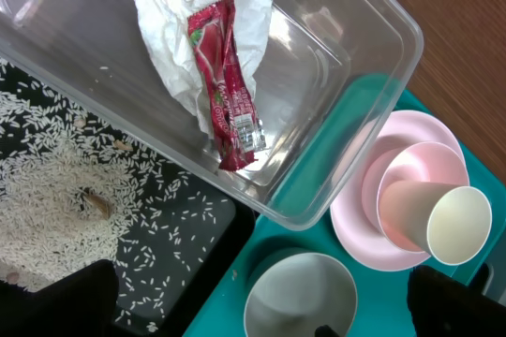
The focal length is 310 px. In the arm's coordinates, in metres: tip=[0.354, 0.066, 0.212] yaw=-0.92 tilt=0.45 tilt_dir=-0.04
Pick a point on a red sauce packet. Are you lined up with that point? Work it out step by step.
Red sauce packet: at (239, 139)
Going straight down, the gripper lands at: (200, 178)
Offset right in the image ≈ 0.032 m
Offset up in the image ≈ 0.040 m
Image right, in the arm's axes = (cos(yaw), sin(yaw)) = (cos(-0.92), sin(-0.92)) = (0.606, -0.796)
Image up, in the arm's axes = (-sin(yaw), cos(yaw)) = (0.796, 0.606)
Move = offset right × image right + offset up × image up = 0.032 × (0.606, -0.796) + 0.040 × (0.796, 0.606) = (0.051, -0.001) m
New position = tip + move = (0.354, 0.066) + (0.051, -0.001) = (0.405, 0.065) m
Distance to move = √(0.051² + (-0.001)²) = 0.051 m
Lined up (within 0.02 m)? 0.051 ≥ 0.02, so no
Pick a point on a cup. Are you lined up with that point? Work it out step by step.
Cup: at (439, 213)
Going straight down, the gripper lands at: (200, 178)
Offset right in the image ≈ 0.203 m
Offset up in the image ≈ -0.025 m
Image right, in the arm's axes = (cos(yaw), sin(yaw)) = (cos(-0.92), sin(-0.92)) = (0.606, -0.796)
Image up, in the arm's axes = (-sin(yaw), cos(yaw)) = (0.796, 0.606)
Move = offset right × image right + offset up × image up = 0.203 × (0.606, -0.796) + (-0.025) × (0.796, 0.606) = (0.103, -0.177) m
New position = tip + move = (0.354, 0.066) + (0.103, -0.177) = (0.457, -0.111) m
Distance to move = √(0.103² + (-0.177)²) = 0.205 m
Lined up (within 0.02 m)? 0.205 ≥ 0.02, so no
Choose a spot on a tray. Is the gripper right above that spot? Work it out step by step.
Tray: at (382, 319)
Going straight down, the gripper lands at: (200, 178)
Offset right in the image ≈ 0.227 m
Offset up in the image ≈ -0.190 m
Image right, in the arm's axes = (cos(yaw), sin(yaw)) = (cos(-0.92), sin(-0.92)) = (0.606, -0.796)
Image up, in the arm's axes = (-sin(yaw), cos(yaw)) = (0.796, 0.606)
Move = offset right × image right + offset up × image up = 0.227 × (0.606, -0.796) + (-0.190) × (0.796, 0.606) = (-0.014, -0.296) m
New position = tip + move = (0.354, 0.066) + (-0.014, -0.296) = (0.340, -0.230) m
Distance to move = √((-0.014)² + (-0.296)²) = 0.296 m
Lined up (within 0.02 m)? 0.296 ≥ 0.02, so no
